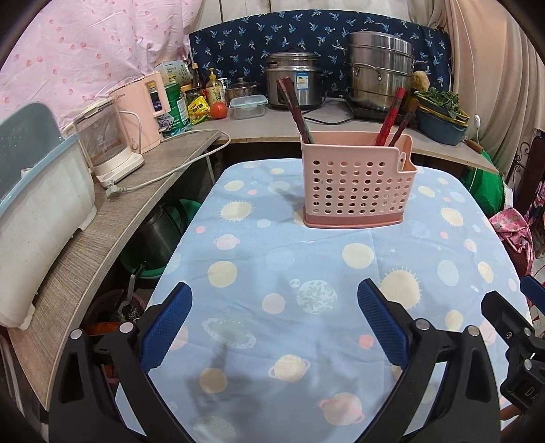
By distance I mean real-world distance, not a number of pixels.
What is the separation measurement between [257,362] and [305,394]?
67 mm

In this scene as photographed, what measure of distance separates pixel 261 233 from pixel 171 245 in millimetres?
369

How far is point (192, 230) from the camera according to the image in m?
0.373

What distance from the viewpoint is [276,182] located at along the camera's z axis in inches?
18.14

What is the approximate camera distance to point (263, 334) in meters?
0.224

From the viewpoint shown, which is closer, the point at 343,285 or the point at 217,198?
the point at 343,285

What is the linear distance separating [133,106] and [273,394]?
0.732 meters

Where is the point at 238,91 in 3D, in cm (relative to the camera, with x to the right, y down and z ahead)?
(-17.1, -63.3, 87.8)

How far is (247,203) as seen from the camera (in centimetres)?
41.5

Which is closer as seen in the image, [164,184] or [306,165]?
[306,165]

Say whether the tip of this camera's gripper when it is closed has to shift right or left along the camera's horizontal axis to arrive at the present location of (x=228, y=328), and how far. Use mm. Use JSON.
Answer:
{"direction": "left", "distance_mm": 55}

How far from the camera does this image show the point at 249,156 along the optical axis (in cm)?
69.0

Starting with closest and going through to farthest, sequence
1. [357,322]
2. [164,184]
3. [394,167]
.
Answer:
[357,322] < [394,167] < [164,184]

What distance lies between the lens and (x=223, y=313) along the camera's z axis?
247mm

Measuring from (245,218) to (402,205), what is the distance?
0.281 m

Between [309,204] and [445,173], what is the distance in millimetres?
478

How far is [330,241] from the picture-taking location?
320 mm

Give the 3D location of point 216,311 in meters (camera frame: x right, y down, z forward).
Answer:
(-0.075, 0.119, 0.251)

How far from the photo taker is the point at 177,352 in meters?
0.206

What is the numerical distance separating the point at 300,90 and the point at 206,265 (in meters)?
0.748

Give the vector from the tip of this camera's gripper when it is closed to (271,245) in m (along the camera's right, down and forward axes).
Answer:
(-0.002, 0.003, 0.197)

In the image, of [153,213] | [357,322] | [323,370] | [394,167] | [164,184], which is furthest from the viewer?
[153,213]

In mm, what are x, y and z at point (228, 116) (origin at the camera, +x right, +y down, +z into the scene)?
(-195, -458, 819)

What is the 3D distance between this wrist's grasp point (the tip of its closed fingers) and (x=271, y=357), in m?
0.140

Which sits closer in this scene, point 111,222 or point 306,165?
point 306,165

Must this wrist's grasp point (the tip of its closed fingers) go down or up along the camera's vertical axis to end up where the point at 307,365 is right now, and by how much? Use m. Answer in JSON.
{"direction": "down", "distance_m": 0.126}

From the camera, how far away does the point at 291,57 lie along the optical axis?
63.6 centimetres
